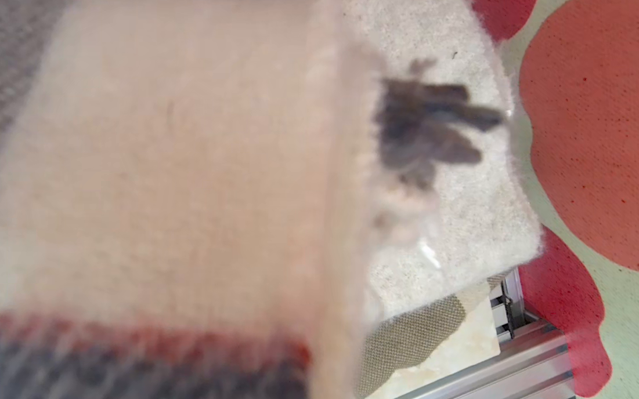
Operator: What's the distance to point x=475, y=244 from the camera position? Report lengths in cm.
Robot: 27.9 cm
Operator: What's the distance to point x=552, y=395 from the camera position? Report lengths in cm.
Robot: 44.9 cm
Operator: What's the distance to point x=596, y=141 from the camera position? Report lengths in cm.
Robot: 33.8 cm
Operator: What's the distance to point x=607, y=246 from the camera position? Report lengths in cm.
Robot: 35.7 cm
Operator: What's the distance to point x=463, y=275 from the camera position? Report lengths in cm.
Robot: 28.4 cm
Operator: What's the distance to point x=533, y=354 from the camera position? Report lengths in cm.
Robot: 43.3 cm
